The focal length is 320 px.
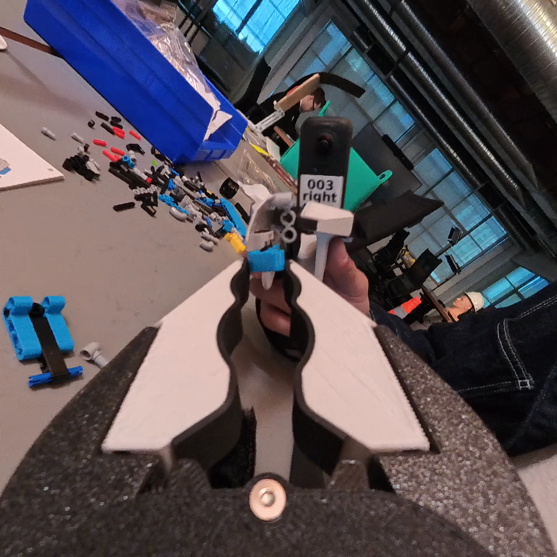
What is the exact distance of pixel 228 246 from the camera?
1.415ft

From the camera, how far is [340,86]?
160.2 centimetres

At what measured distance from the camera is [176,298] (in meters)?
0.274

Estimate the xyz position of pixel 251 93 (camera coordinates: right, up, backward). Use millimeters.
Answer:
(-245, 1689, -3010)

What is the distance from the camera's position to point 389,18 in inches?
195.56

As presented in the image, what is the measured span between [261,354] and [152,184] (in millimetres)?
246

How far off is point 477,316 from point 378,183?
1086 mm

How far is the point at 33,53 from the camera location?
39.4 centimetres

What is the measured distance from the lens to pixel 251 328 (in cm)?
33.1

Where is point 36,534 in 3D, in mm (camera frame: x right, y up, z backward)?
(-38, -41, -48)

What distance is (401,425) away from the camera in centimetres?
6.6

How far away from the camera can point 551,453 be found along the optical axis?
26.0cm

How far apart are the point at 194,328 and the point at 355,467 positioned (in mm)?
55

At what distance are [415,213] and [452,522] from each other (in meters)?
1.073

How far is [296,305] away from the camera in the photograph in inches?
4.06

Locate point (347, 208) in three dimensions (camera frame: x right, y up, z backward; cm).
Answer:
(30.2, 30.3, -142.5)
